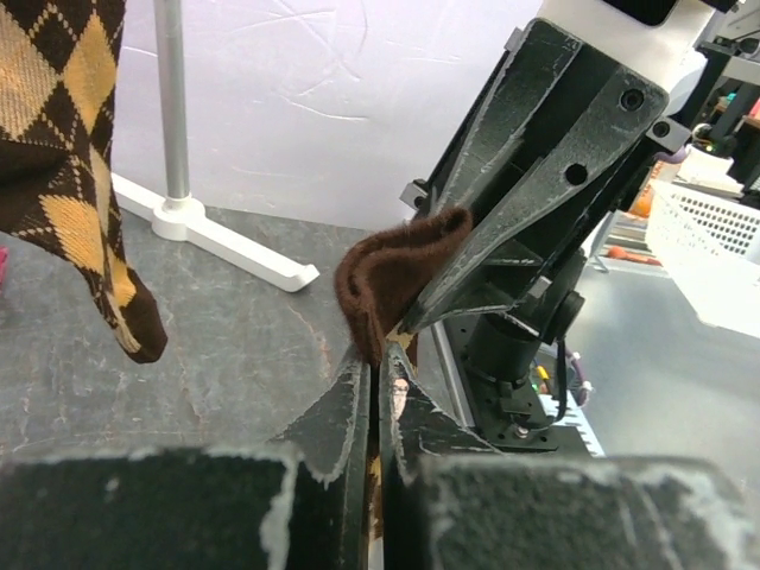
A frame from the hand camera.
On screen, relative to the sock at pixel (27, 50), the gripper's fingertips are lower.
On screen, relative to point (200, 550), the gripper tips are higher.
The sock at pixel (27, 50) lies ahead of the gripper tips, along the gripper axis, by 128mm.
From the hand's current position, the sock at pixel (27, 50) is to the left.
